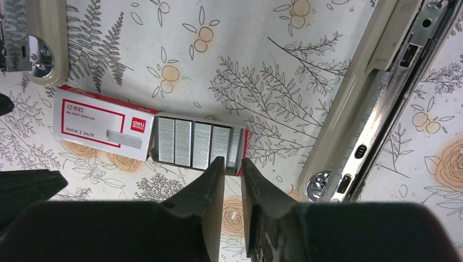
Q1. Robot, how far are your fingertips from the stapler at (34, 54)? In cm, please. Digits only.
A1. 15.7

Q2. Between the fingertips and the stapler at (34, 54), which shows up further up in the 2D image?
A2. the stapler at (34, 54)

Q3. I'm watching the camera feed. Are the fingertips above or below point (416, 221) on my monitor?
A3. above

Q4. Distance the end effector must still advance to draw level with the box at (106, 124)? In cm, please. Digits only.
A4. 3.2

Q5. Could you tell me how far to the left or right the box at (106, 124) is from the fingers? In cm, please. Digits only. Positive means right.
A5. -9.1

